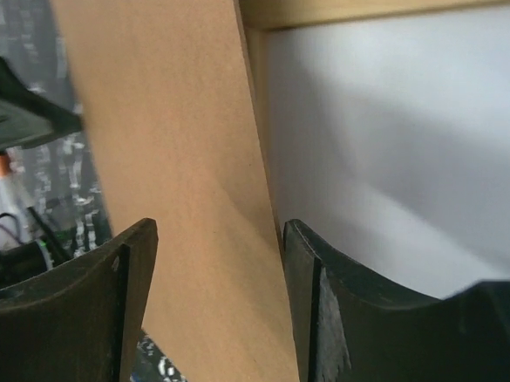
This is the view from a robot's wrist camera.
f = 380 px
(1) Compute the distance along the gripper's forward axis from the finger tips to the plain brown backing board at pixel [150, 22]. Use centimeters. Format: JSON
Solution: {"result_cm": 12.2}
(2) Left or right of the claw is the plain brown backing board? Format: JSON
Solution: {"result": "left"}
